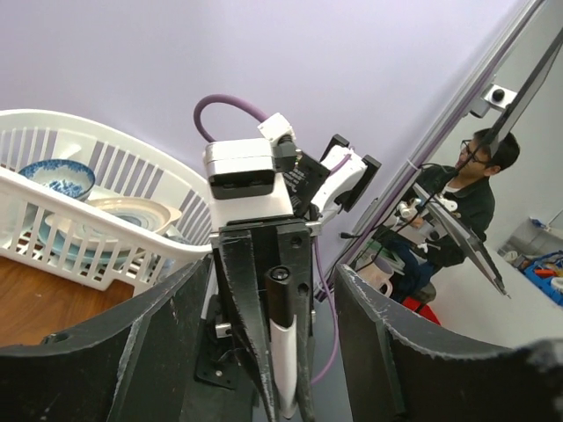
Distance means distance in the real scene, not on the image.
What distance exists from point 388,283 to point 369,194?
313mm

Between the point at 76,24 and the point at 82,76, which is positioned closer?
the point at 76,24

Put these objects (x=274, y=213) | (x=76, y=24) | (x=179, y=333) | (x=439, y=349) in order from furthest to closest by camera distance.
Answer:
(x=76, y=24), (x=274, y=213), (x=179, y=333), (x=439, y=349)

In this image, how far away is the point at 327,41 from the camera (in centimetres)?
66.0

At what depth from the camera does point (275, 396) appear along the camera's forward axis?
198 millimetres

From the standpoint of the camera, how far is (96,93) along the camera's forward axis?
2.296 ft

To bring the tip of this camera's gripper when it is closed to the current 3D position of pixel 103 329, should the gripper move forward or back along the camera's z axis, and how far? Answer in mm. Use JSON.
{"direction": "back", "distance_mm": 71}

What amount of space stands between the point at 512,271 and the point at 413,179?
2.064 m

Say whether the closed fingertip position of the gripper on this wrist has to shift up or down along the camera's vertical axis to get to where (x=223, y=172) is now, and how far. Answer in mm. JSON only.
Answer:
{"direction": "up", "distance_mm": 48}

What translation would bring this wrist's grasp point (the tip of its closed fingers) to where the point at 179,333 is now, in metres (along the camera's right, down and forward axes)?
(-0.026, 0.014, -0.038)

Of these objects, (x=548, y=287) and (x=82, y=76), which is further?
(x=548, y=287)

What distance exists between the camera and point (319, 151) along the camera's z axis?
76.1 cm

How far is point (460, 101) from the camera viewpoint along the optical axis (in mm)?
689

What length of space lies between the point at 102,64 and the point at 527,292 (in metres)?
2.583

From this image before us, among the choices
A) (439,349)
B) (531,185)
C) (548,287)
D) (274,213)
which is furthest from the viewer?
(531,185)

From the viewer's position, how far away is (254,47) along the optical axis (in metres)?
0.665

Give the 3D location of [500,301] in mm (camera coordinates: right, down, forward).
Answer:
(1452, 593, 2304)

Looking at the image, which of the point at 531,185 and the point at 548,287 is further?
the point at 531,185

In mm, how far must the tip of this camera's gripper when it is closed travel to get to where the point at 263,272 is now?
89

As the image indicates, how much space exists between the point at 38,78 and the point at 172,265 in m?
0.501

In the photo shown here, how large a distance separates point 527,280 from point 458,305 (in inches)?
19.34

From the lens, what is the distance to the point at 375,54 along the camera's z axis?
26.48 inches

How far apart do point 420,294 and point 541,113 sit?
4.587 ft

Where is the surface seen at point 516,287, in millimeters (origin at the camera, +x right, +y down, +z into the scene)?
(1532, 489, 2263)

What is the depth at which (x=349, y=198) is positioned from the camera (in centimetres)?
58.6

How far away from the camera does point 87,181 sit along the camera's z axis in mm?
633

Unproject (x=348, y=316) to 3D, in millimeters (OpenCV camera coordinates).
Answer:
(20, 33, 112)
